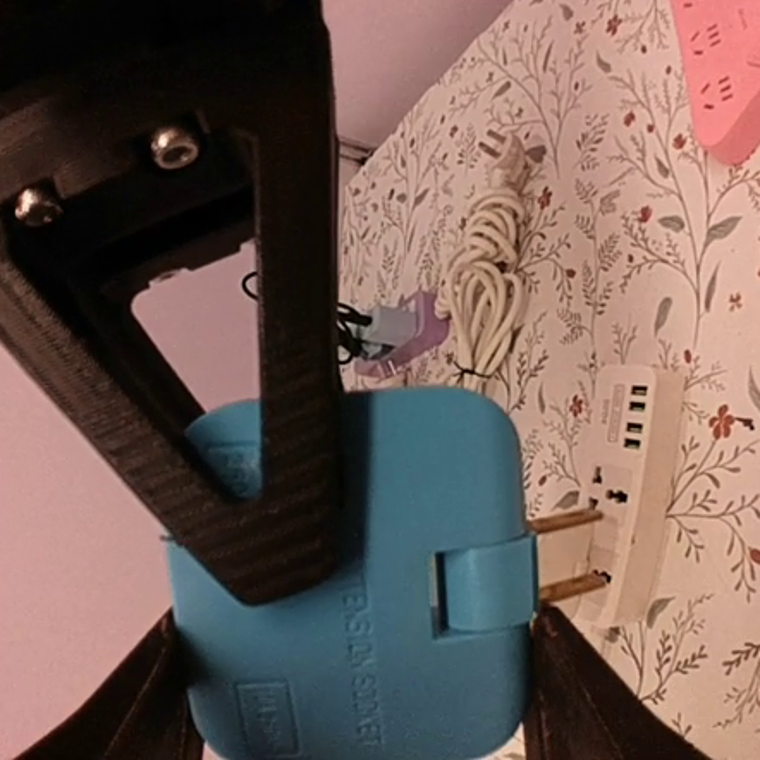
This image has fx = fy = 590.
Tell me if the fingertips are on the left or right side of the white plastic power strip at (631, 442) as seen in the image.
Answer: left
Does the white plastic power strip have to move farther from or closer to the camera to get to the blue square plastic plug adapter?
Answer: closer
in the frame, does the blue square plastic plug adapter sit left or right of the white plastic power strip?
Answer: left
